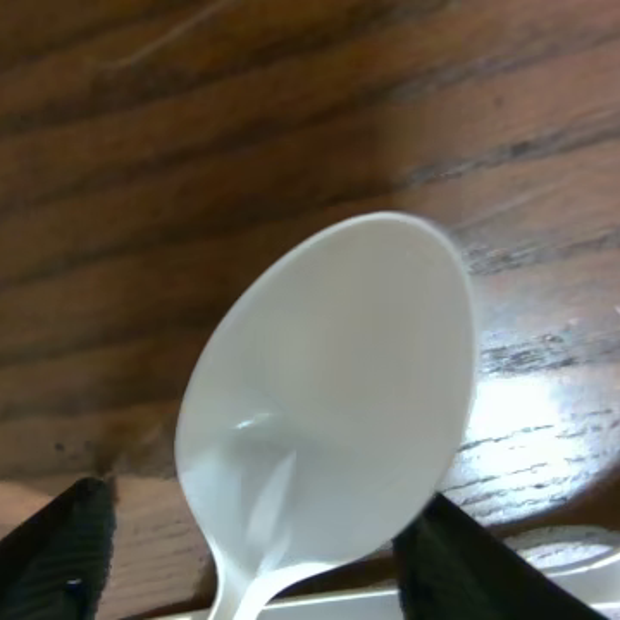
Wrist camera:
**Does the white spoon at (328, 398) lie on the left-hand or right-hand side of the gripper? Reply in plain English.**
I'm going with right.

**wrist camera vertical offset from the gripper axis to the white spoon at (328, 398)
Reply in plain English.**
Roughly 2.4 cm up.

